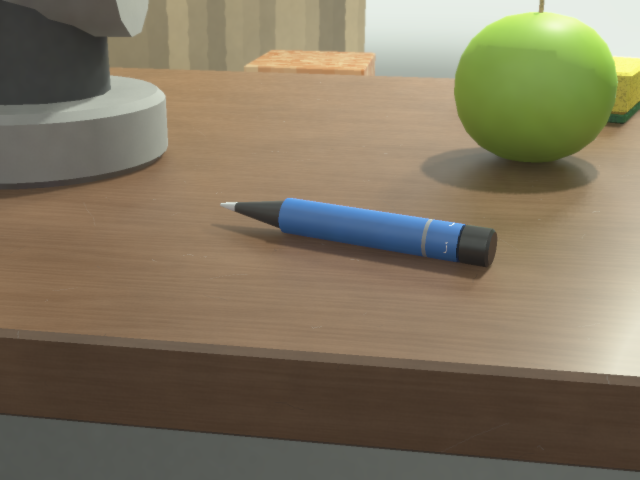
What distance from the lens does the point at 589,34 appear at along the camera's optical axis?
0.415m

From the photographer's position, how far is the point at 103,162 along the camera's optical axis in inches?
15.75

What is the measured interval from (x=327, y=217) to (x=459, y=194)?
0.096 m

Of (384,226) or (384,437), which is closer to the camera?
(384,437)

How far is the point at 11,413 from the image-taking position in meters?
0.256

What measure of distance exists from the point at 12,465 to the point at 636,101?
4.244 feet

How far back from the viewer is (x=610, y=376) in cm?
22.6

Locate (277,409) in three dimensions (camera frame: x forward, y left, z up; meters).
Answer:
(0.242, 0.012, -0.049)

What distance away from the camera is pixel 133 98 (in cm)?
42.1

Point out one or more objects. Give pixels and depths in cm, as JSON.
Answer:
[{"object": "marker", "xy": [376, 229], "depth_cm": 31.0}]

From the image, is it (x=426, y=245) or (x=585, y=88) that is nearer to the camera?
(x=426, y=245)

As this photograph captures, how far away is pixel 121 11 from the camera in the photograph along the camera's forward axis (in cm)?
39.5

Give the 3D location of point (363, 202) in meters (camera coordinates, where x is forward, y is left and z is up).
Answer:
(0.375, -0.020, 0.017)

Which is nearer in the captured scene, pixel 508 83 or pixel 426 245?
pixel 426 245

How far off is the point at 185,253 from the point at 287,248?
3.8 cm

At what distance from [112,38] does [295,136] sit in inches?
157.74

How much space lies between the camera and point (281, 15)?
5.220 meters

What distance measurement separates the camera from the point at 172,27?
454.5cm
